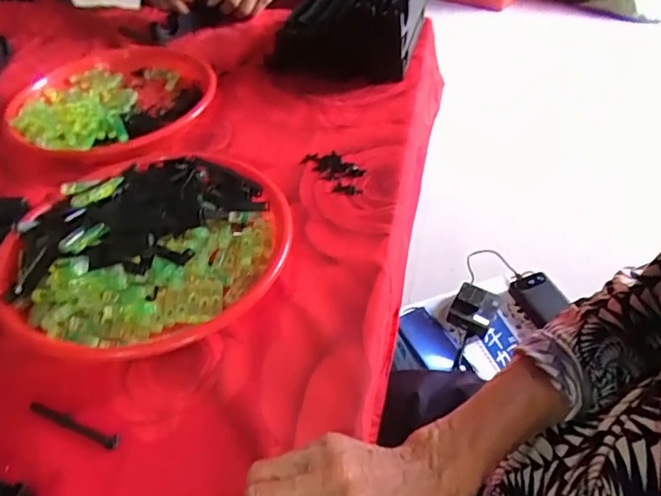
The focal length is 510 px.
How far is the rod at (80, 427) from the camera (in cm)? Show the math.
Edge pixels: (30, 406), (118, 445)
Physical size ≈ 6.9 cm
Size in pixels = sqrt((118 - 30)^2 + (445 - 406)^2) = 96 px
Depth = focal length * physical size / size in pixels = 510 * 6.9 / 96 = 36.7 cm
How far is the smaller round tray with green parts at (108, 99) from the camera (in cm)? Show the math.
Edge pixels: (9, 135), (216, 75)
Physical size ≈ 26.9 cm
Size in pixels = sqrt((216 - 9)^2 + (135 - 75)^2) = 216 px
Depth = focal length * physical size / size in pixels = 510 * 26.9 / 216 = 63.5 cm
